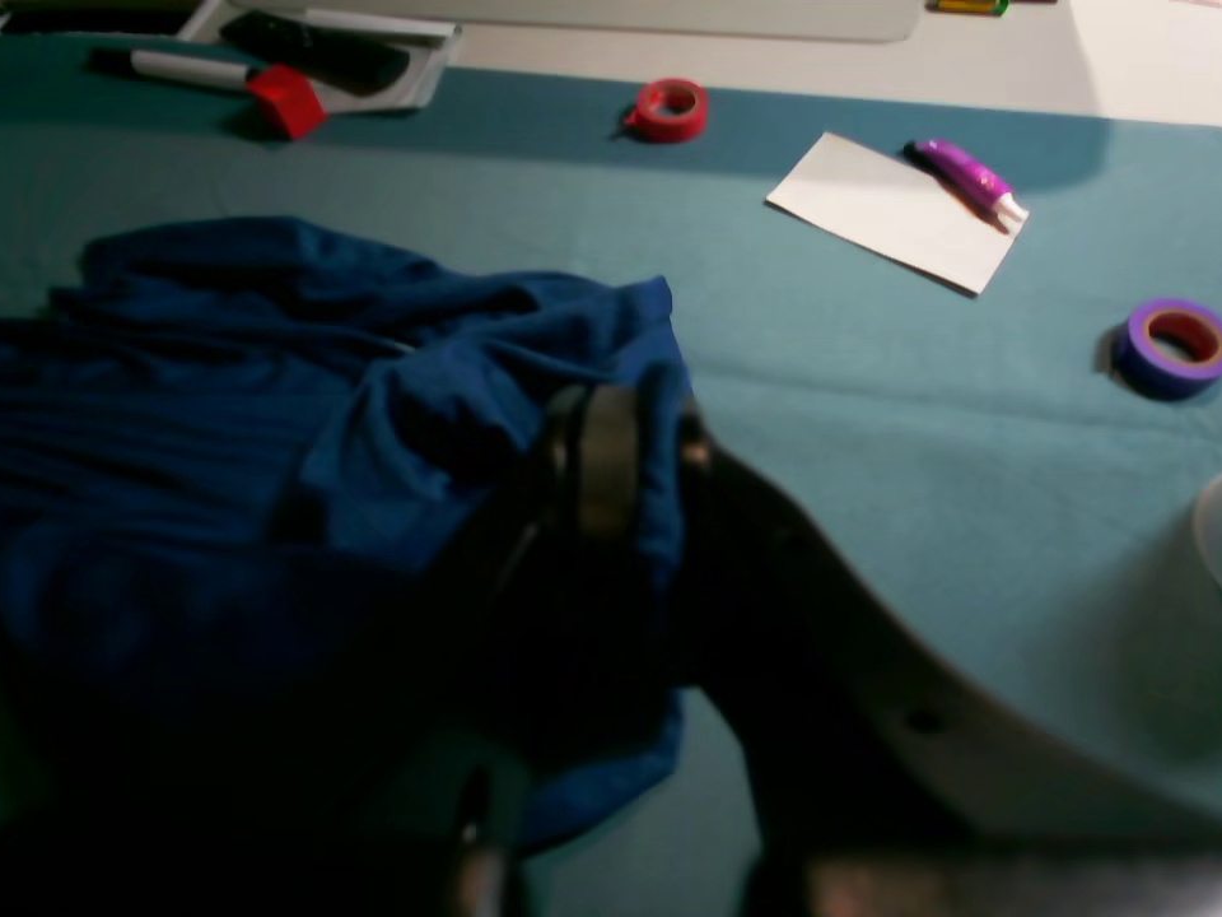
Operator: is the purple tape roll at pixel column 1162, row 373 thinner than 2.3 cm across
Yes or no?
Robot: No.
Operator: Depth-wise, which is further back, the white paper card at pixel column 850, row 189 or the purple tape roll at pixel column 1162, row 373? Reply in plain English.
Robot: Of the white paper card at pixel column 850, row 189 and the purple tape roll at pixel column 1162, row 373, the one farther from the camera is the white paper card.
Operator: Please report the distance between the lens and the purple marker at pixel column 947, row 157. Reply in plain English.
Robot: The camera is separated from the purple marker at pixel column 947, row 157 by 41.8 cm.
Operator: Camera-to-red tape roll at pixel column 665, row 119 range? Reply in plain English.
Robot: From the viewpoint of this photo, the red tape roll at pixel column 665, row 119 is 43.9 cm away.
